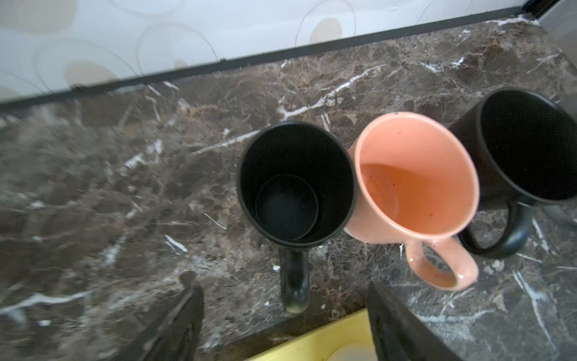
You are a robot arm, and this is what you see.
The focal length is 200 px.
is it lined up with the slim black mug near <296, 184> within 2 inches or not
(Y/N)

Y

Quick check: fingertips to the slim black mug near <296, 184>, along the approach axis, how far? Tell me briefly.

5.4 inches along the approach axis.

